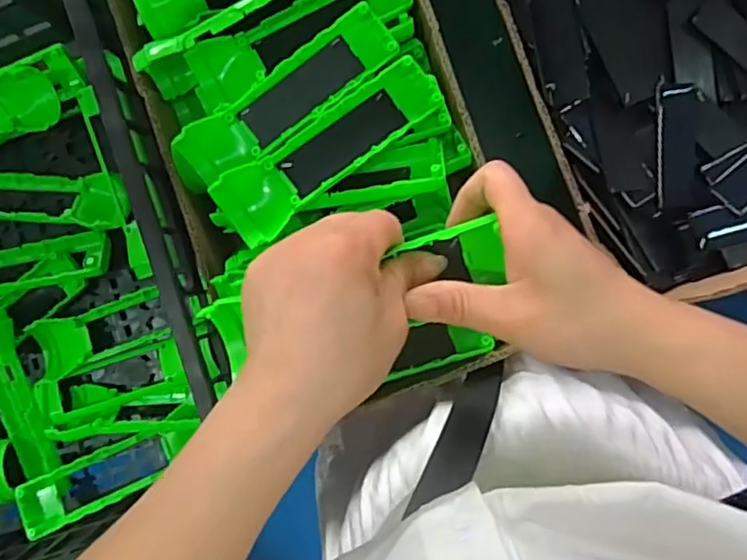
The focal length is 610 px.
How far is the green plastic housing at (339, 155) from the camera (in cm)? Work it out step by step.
Endpoints: (226, 220), (437, 83)
Physical size ≈ 16.9 cm
Size in pixels = √((437 - 226)² + (220 - 83)²) = 252 px
Distance from the camera = focal length · physical size / size in pixels = 610 · 16.9 / 252 = 40.9 cm
